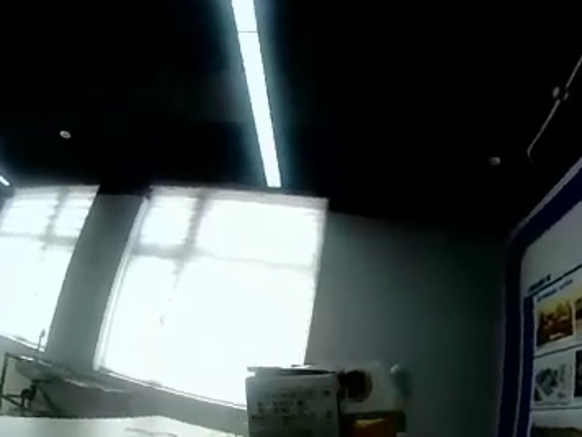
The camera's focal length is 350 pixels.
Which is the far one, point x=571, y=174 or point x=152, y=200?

point x=152, y=200

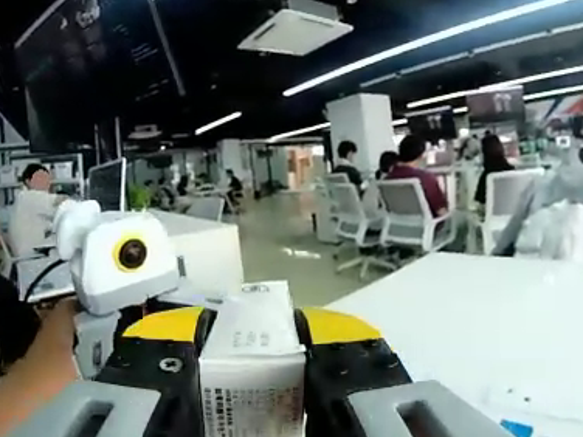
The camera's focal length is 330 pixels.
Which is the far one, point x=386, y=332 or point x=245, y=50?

point x=245, y=50

